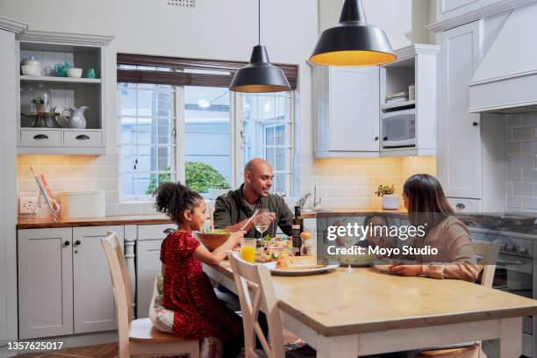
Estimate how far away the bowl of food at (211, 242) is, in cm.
294.1
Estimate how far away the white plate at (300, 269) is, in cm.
253.9
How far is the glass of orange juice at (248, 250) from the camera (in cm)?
282.6
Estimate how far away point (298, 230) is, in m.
3.158
